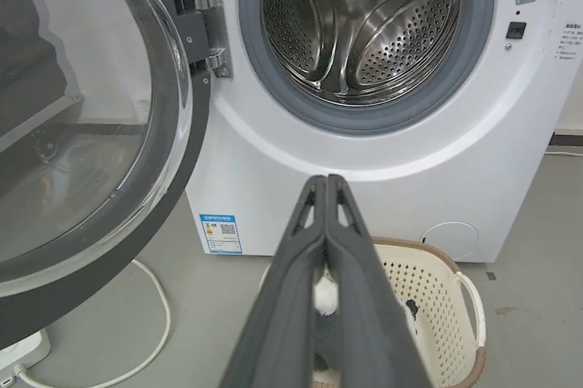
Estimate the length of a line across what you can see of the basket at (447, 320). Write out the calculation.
Real span: about 22.6 cm
Endpoints: (415, 242), (473, 384)
Span in pixels = sqrt((473 - 415)^2 + (384 - 242)^2) = 153 px
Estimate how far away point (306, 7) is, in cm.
70.6
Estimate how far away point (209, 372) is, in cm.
52.6
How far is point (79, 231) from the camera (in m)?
0.317
